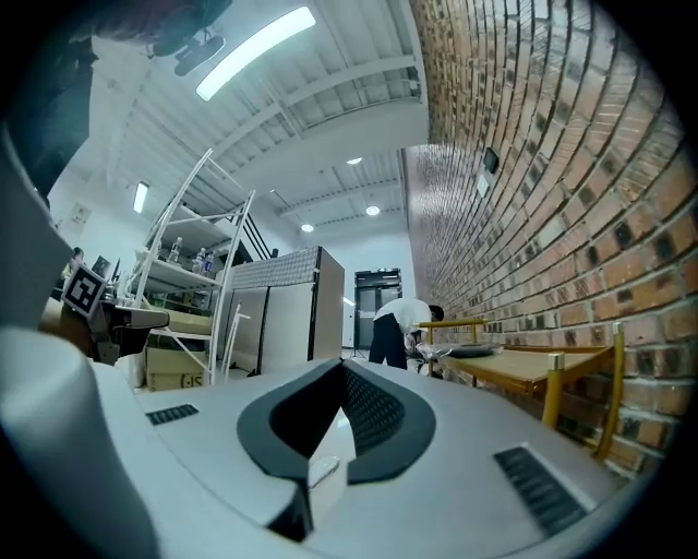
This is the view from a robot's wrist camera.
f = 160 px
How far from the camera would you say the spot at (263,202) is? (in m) It's about 5.655 metres away.
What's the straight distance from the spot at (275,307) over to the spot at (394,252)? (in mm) Looks like 5225 millimetres.
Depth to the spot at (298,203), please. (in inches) Maybe 254.4 inches.
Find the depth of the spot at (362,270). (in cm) About 658.7 centimetres from the camera.
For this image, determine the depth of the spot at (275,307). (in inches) About 85.6 inches from the camera.
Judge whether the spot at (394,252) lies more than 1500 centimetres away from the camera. No.
